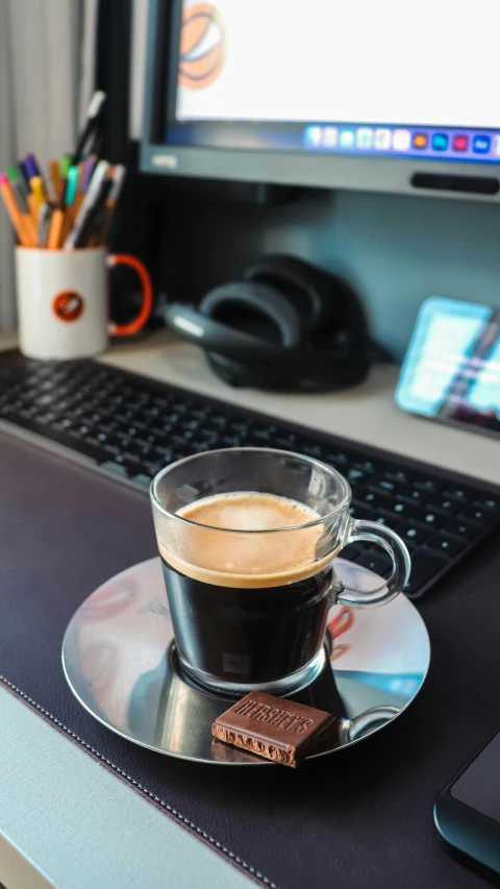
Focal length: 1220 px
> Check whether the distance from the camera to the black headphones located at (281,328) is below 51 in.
yep
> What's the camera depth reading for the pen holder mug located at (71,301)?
approximately 36.3 in
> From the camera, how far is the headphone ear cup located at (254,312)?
approximately 35.5 in
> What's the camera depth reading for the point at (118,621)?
approximately 22.2 in
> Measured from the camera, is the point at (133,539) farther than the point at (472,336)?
nope
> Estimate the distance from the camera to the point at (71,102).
approximately 39.1 in
